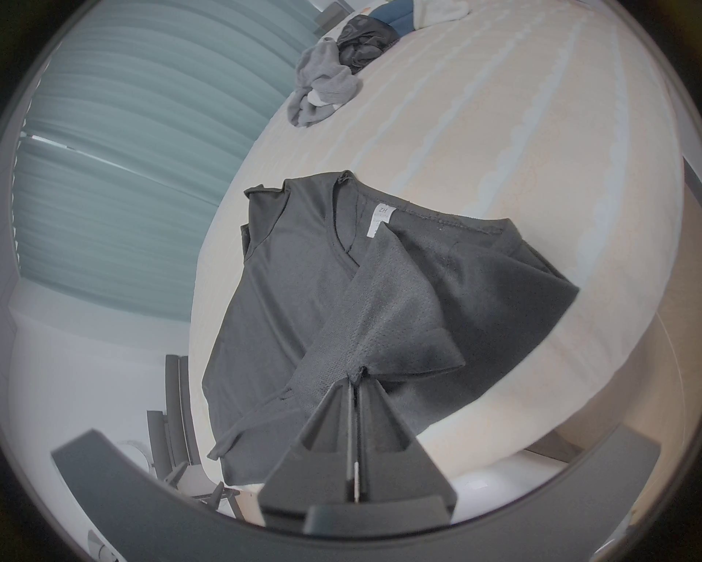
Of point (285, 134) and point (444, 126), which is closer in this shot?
point (444, 126)

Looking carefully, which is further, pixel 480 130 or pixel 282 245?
pixel 282 245

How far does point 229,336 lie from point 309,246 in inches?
10.56

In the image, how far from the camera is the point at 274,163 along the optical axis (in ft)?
1.383

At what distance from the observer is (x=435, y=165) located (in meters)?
0.138

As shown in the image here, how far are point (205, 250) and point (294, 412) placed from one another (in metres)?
1.168

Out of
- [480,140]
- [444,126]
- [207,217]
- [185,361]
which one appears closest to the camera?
[480,140]

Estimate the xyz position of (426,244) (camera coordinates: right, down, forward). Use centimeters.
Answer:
(5.3, -2.6, 12.5)

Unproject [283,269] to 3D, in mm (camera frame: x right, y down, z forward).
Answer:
(-90, -16, 246)

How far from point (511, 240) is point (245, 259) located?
0.383m

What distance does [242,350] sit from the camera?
0.280m

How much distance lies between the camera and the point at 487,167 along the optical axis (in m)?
0.109

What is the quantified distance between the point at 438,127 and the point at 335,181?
12.3 cm

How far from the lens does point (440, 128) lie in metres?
0.141

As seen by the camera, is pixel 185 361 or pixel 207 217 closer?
pixel 207 217

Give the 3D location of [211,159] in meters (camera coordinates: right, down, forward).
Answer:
(-1.021, -0.890, 1.042)

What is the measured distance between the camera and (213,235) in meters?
0.856

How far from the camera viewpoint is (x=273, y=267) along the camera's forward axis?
266 millimetres

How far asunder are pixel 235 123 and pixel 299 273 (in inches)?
59.75

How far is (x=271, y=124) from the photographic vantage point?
29.32 inches

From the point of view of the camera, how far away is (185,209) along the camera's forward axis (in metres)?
1.178

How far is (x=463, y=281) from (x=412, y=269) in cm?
3.2

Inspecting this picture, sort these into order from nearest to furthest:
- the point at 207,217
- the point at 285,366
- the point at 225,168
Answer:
1. the point at 285,366
2. the point at 225,168
3. the point at 207,217
